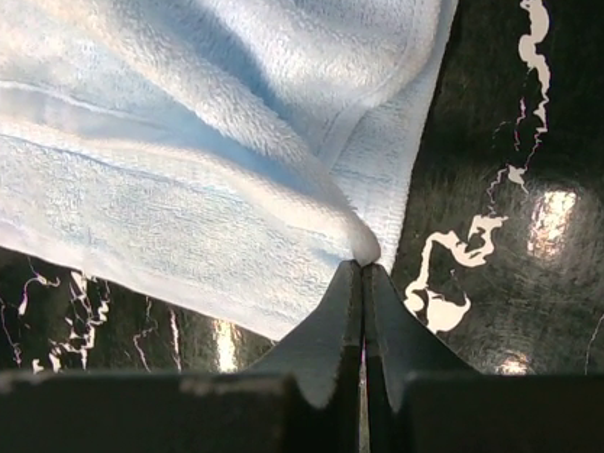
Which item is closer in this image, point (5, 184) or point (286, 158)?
point (286, 158)

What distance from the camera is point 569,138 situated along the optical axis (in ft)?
0.49

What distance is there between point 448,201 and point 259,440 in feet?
0.50

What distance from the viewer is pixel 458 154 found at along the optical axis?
0.552ft

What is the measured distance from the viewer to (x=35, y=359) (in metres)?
0.34

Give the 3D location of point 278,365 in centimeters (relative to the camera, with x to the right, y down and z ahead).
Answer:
(-0.3, 2.0, 8.3)

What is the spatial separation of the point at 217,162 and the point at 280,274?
0.165ft

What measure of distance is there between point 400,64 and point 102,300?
0.20 meters

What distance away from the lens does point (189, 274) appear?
0.24 m

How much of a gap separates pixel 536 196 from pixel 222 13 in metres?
0.11

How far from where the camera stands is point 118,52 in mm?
191

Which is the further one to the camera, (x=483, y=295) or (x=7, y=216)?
(x=7, y=216)

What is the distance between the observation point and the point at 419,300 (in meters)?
0.20

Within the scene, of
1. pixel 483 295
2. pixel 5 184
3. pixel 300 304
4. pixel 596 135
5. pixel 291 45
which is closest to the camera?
pixel 596 135

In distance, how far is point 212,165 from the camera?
0.652 feet

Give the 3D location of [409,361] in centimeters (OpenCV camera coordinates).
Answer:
(1.6, 2.0, 8.2)

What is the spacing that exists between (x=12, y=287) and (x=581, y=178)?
287mm

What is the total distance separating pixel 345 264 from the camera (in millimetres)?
143

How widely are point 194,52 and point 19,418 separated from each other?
6.41 inches

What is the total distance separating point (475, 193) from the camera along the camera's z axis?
172 millimetres

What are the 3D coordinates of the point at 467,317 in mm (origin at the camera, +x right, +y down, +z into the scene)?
(58, 32, 195)

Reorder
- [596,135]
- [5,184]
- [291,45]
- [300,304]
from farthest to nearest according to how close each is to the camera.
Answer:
[5,184]
[300,304]
[291,45]
[596,135]

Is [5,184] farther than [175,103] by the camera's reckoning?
Yes
